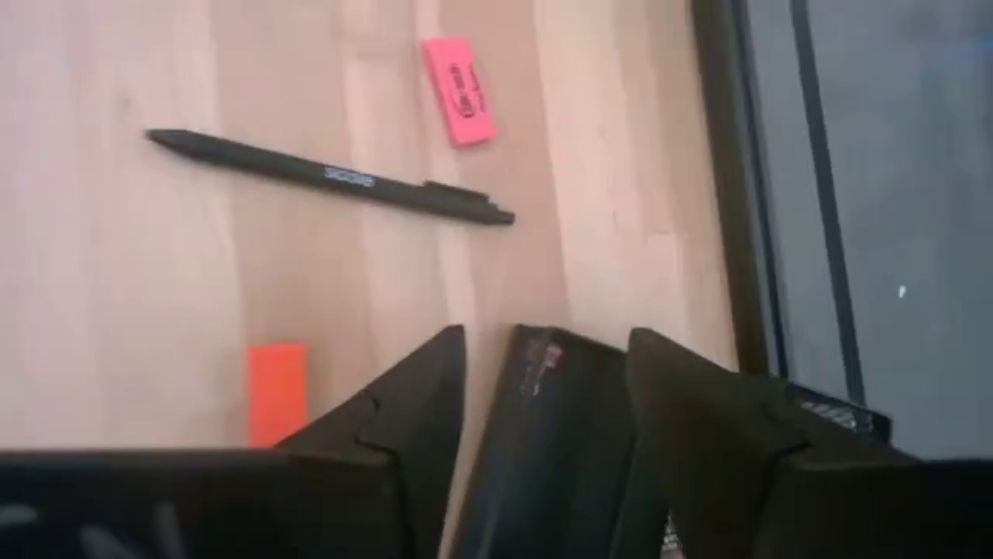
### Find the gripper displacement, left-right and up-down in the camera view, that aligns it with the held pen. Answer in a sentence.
To point right at the held pen, I need to shift 2.9 inches left and 0.9 inches up.

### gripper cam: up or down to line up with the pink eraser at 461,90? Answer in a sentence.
Going by the hand-eye camera, the hand must shift toward the pink eraser at 461,90 up.

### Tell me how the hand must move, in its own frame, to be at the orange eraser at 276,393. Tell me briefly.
Go 3.7 inches left, 2.1 inches down and 2.7 inches forward.

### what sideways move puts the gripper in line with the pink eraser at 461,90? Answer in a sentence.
The left/right displacement of the pink eraser at 461,90 relative to the tool tip is 1.0 inches left.

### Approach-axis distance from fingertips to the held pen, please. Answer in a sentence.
Ignoring sideways offset, the held pen is ahead of the fingertips along the approach axis by 4.1 inches.

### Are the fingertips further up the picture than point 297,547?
Yes.

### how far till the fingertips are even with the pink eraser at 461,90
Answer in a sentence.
Along the gripper's pointing direction, the pink eraser at 461,90 lies ahead of the fingertips by 5.6 inches.

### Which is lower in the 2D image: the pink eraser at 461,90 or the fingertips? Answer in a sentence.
In the 2D image, the fingertips appear lower than the pink eraser at 461,90.

